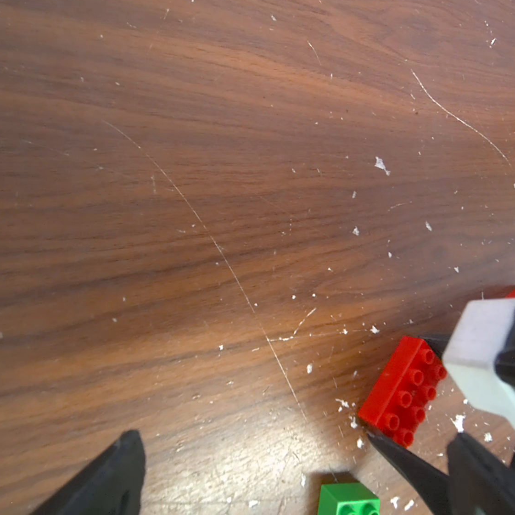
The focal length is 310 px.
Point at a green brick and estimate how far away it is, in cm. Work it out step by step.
Pixel: (348, 498)
Edges: (319, 498), (378, 498)
Size in the image = 378 - 319 = 59 px
Actual size ≈ 3.6 cm
Distance from the camera = focal length * actual size / size in the image = 310 * 3.6 / 59 = 18.9 cm
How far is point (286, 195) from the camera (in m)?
0.20
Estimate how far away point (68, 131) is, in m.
0.15
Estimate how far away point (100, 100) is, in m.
0.15
